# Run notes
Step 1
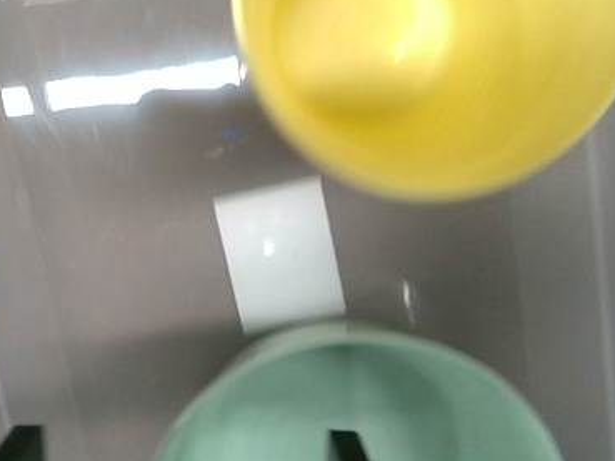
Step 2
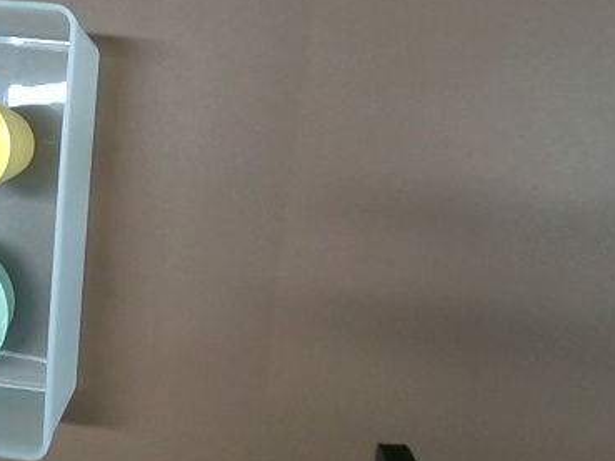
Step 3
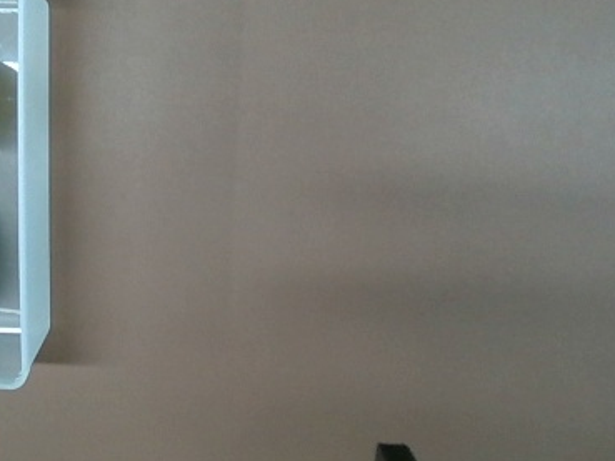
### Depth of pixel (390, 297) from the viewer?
23.8 inches

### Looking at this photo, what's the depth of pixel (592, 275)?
24.7 inches

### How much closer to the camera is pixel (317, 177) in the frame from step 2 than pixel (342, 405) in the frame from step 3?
3.2 inches

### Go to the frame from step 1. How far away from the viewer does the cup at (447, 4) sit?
7.7 inches

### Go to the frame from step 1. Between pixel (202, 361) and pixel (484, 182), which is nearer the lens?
pixel (484, 182)

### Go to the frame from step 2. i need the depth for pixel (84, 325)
21.2 inches

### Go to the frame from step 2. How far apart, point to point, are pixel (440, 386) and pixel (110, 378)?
11.2 inches

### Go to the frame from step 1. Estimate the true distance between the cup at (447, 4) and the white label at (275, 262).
3.7 inches

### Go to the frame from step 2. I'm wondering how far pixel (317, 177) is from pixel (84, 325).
9.3 inches

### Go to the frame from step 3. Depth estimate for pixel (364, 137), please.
22.8 inches

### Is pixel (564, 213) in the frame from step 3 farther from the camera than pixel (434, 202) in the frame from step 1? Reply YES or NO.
YES

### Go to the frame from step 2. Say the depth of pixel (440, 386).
22.3 inches

